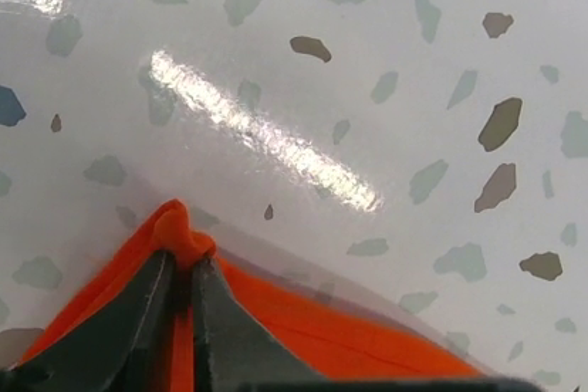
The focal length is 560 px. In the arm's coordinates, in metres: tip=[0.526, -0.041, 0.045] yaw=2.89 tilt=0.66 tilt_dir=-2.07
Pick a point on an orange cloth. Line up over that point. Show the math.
Orange cloth: at (341, 345)
Going straight down, the gripper lands at: (179, 254)
Offset right in the image ≈ 0.059 m
Offset up in the image ≈ -0.046 m
Image right, in the arm's axes = (cos(yaw), sin(yaw)) = (cos(2.89), sin(2.89)) = (-0.969, 0.249)
Image up, in the arm's axes = (-sin(yaw), cos(yaw)) = (-0.249, -0.969)
Move = offset right × image right + offset up × image up = 0.059 × (-0.969, 0.249) + (-0.046) × (-0.249, -0.969) = (-0.046, 0.059) m
Target = tip + move = (0.526, -0.041) + (-0.046, 0.059) = (0.480, 0.018) m
Length of the move = √((-0.046)² + 0.059²) = 0.075 m
Lined up to begin with (within 0.02 m)? 0.075 ≥ 0.02, so no
